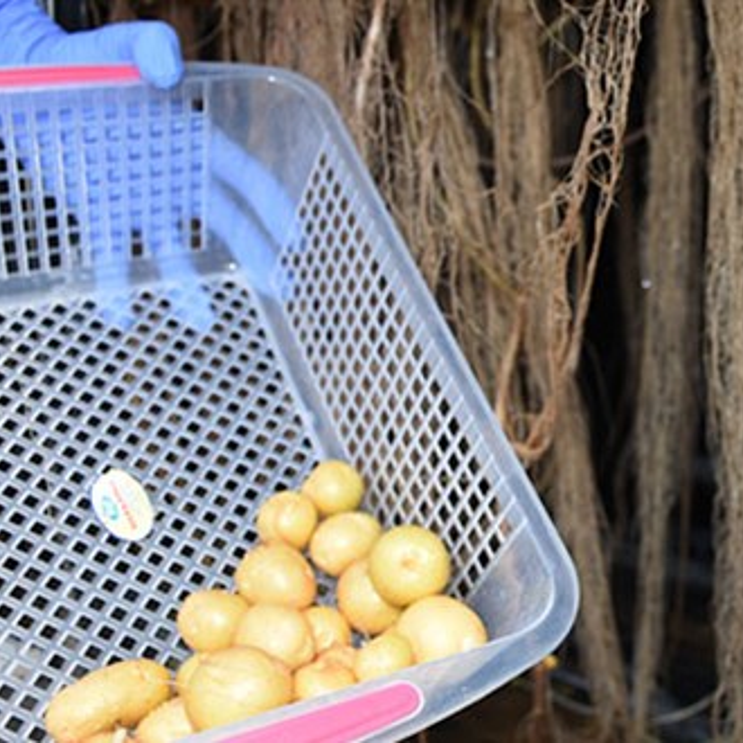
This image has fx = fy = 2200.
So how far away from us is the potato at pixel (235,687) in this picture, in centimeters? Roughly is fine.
Close to 98 cm.
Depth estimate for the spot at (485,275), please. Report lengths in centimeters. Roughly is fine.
About 130 cm from the camera.
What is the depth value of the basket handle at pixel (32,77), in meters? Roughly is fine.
Roughly 1.09 m.
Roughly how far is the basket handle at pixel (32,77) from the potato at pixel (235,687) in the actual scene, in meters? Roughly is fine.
Just about 0.33 m.
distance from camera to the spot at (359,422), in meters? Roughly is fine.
Estimated at 1.15 m.
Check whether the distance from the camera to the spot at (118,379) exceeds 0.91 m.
yep
